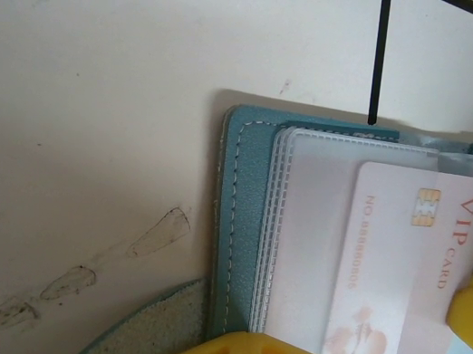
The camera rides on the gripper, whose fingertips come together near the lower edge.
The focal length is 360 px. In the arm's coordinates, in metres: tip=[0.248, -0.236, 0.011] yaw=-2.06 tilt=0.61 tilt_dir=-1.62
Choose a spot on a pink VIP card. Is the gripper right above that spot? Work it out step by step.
Pink VIP card: at (405, 272)
Where the gripper would land: (237, 342)
Gap right in the image ≈ 0.052 m
Gap up in the image ≈ 0.014 m
Image right, in the arm's axes = (cos(yaw), sin(yaw)) = (cos(-2.06), sin(-2.06)) = (-0.470, -0.883)
Image up, in the arm's axes = (-sin(yaw), cos(yaw)) = (0.883, -0.470)
Move = gap right × image right + gap up × image up = 0.052 × (-0.470, -0.883) + 0.014 × (0.883, -0.470) = (-0.012, -0.052) m
Target = tip + move = (0.248, -0.236) + (-0.012, -0.052) = (0.236, -0.288) m
Length of the move = √((-0.012)² + (-0.052)²) = 0.053 m
Lined up (within 0.02 m)? 0.053 ≥ 0.02, so no
